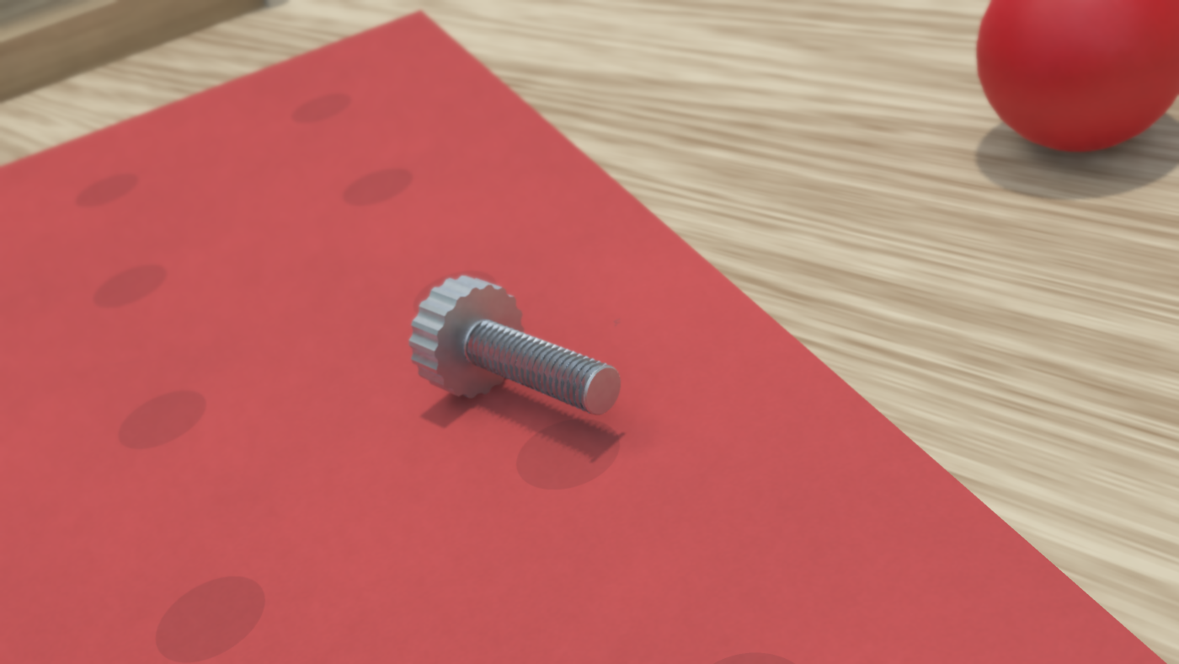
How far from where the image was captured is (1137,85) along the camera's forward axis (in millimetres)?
217

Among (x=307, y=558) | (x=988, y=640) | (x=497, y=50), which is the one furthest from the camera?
(x=497, y=50)

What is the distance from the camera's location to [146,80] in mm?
391

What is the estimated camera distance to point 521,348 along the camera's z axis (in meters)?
0.20

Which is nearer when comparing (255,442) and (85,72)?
(255,442)

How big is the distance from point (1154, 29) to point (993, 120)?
0.04 meters

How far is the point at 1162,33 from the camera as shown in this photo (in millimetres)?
215

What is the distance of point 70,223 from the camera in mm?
315

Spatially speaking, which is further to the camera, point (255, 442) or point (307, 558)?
point (255, 442)

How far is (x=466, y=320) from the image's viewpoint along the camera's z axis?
8.25 inches

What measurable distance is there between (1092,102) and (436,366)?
11.8cm

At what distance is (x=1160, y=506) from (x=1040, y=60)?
0.283ft

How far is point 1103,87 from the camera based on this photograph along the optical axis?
217 mm

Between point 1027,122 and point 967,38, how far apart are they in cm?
6.6

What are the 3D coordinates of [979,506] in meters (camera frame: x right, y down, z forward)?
(0.051, 0.023, 0.171)

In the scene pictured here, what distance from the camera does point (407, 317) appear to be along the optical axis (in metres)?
0.24

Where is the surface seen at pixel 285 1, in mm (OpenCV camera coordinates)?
(-98, -107, 422)
